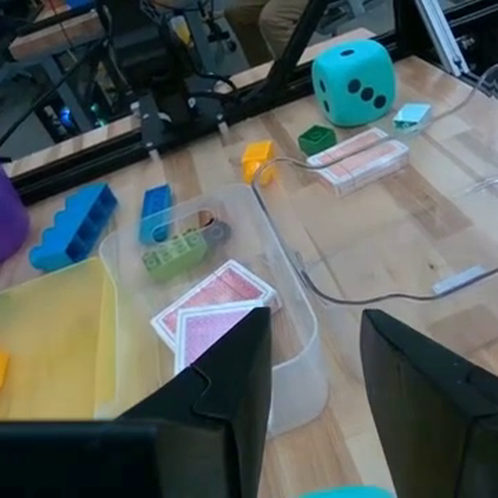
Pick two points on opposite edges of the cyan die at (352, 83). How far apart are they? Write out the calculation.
Physical span ≈ 10.0 cm
Endpoints: (314, 92), (394, 74)
Span in the image = √((394 - 314)² + (92 - 74)²) = 82 px
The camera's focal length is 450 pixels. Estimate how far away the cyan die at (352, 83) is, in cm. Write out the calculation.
Depth = focal length × physical span / span in the image = 450 × 10.0 / 82 = 54.9 cm
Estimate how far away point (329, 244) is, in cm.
42.2
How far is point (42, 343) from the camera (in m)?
0.425
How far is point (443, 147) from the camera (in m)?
0.486
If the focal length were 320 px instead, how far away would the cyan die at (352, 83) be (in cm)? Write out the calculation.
Depth = focal length × physical span / span in the image = 320 × 10.0 / 82 = 39.0 cm
